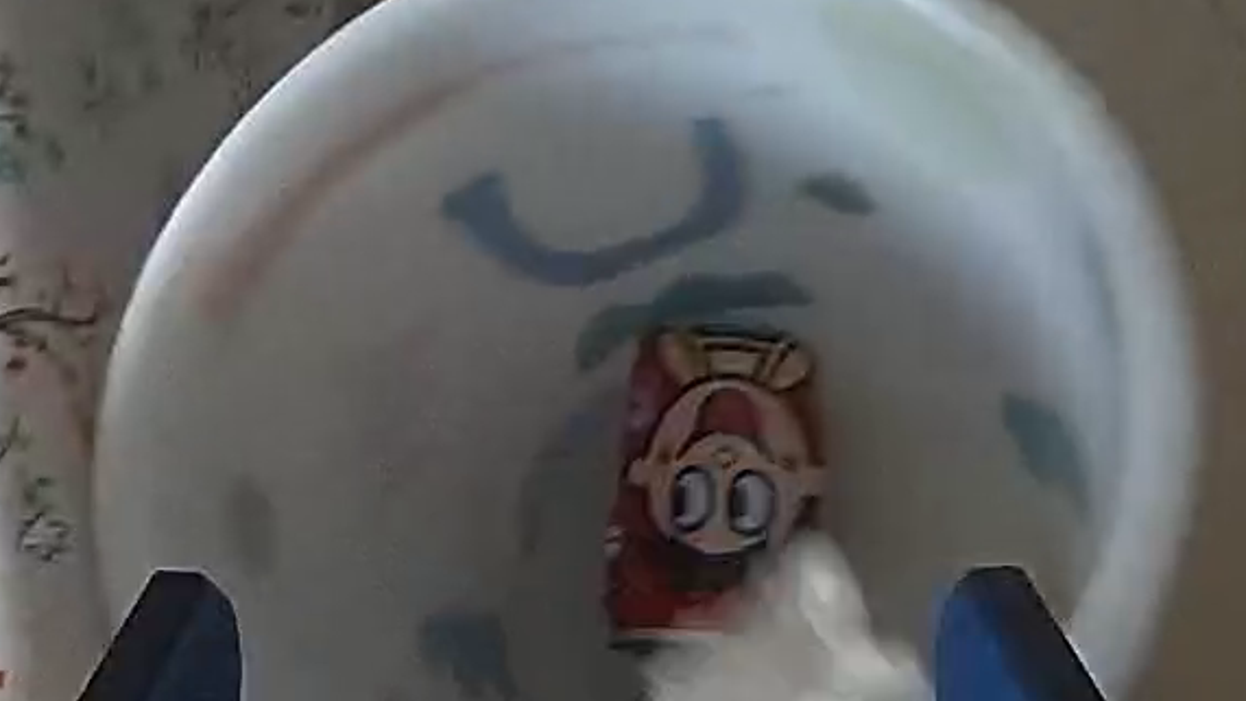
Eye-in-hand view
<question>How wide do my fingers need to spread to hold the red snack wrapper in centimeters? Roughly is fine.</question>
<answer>5 centimeters</answer>
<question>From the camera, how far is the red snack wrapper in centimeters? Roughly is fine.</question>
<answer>34 centimeters</answer>
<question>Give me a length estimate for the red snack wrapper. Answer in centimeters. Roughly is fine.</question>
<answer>8 centimeters</answer>
